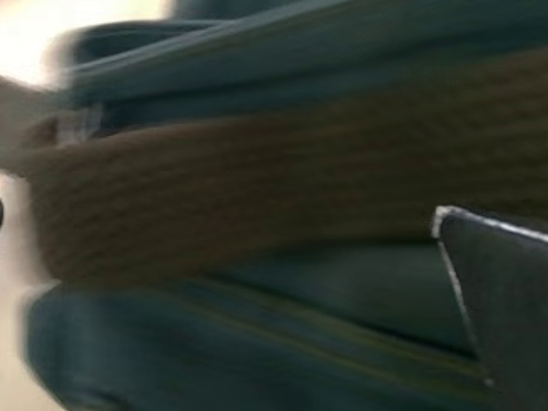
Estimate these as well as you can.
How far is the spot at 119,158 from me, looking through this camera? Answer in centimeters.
13.2 cm
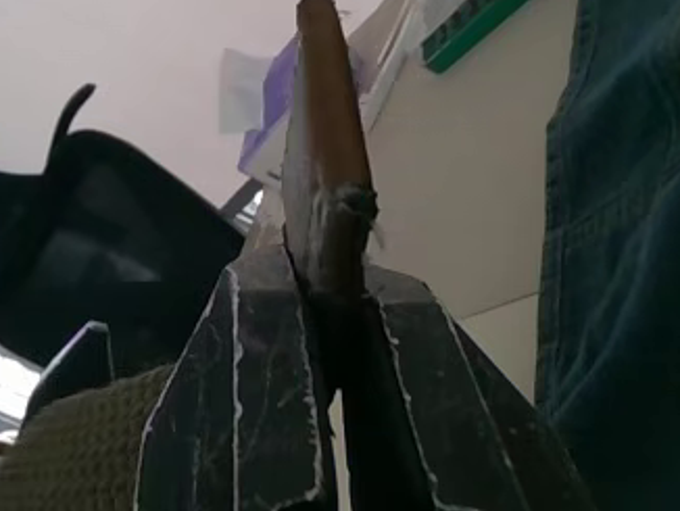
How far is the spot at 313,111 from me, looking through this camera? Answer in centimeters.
8.0 cm
